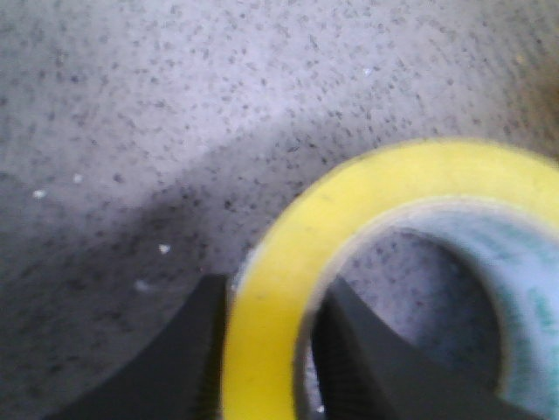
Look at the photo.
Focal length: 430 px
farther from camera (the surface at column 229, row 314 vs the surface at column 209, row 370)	The surface at column 229, row 314
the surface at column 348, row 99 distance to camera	6.4 in
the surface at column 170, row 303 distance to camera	5.5 in
